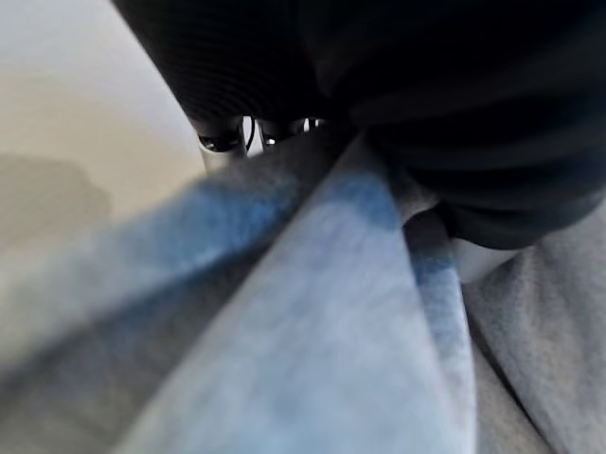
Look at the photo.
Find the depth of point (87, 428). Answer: About 62 millimetres.
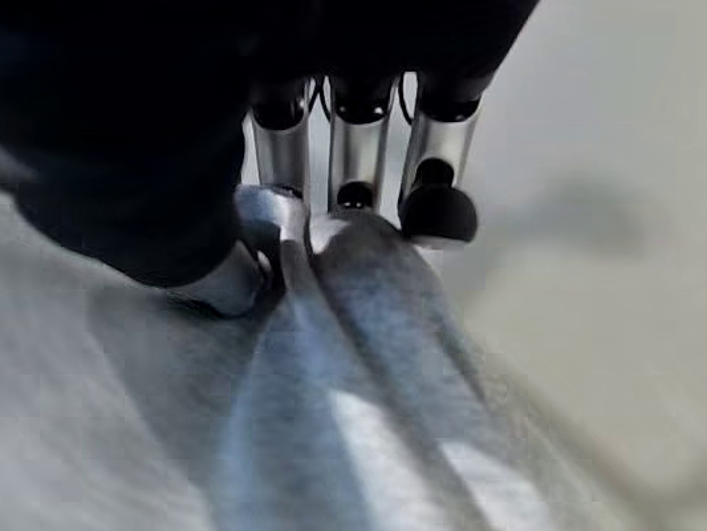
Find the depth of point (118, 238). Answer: About 68 millimetres.
